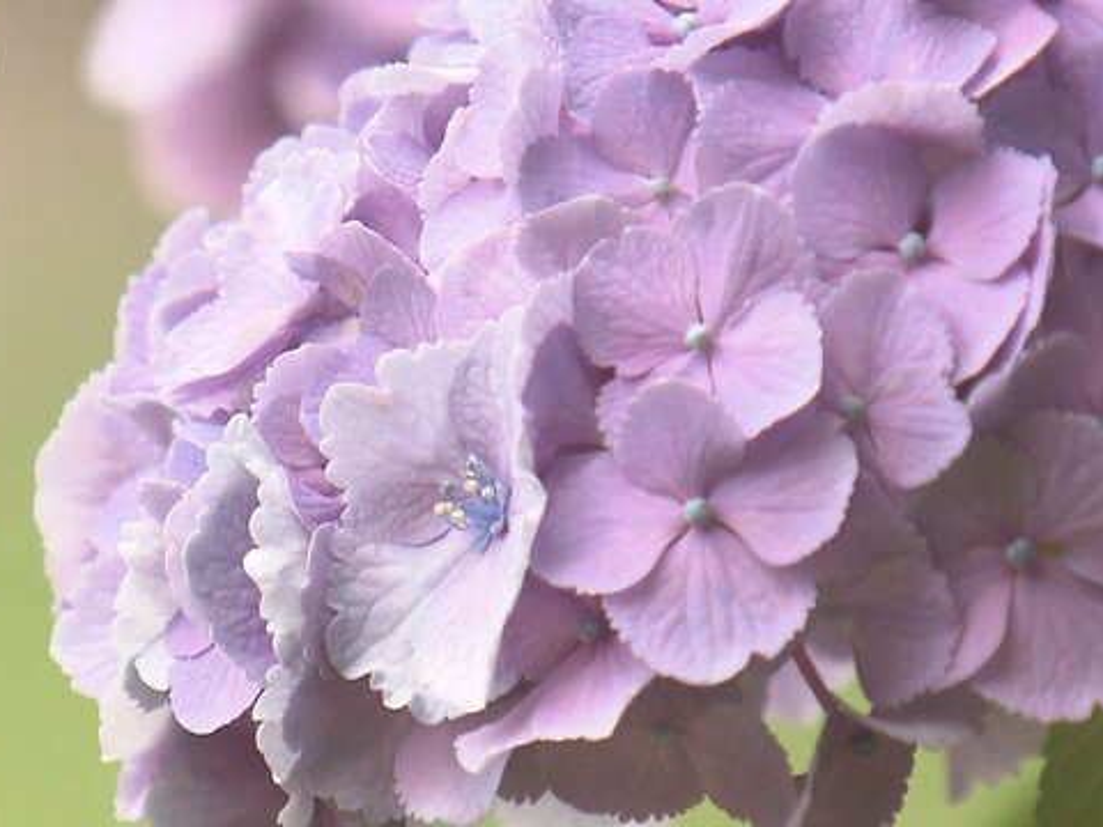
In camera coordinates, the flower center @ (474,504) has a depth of 39.7 cm.
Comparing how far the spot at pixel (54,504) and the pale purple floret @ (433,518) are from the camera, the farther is the spot at pixel (54,504).
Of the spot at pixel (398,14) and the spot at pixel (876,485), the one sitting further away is the spot at pixel (398,14).
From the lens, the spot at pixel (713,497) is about 38.5 cm away.
